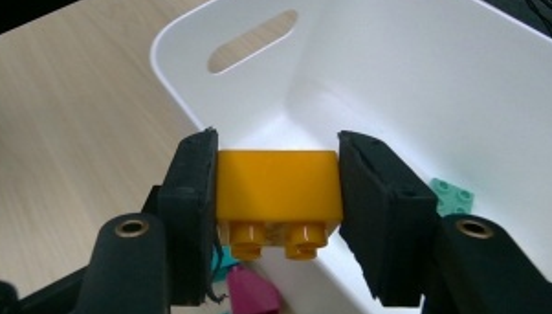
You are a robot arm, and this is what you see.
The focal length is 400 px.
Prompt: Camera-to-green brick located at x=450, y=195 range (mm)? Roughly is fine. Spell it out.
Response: Three hundred eleven millimetres.

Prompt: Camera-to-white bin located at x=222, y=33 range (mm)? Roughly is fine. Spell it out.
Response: Two hundred sixty-two millimetres.

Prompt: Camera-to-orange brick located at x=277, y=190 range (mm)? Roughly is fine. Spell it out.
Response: Ninety-four millimetres.

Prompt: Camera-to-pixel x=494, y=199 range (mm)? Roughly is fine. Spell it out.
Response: Three hundred eleven millimetres.

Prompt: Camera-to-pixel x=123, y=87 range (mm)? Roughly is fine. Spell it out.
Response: Three hundred ninety-four millimetres.

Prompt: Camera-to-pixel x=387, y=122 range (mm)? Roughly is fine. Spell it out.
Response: Three hundred fifty-seven millimetres.

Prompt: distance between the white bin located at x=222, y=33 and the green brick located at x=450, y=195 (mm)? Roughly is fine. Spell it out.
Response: Two hundred five millimetres.

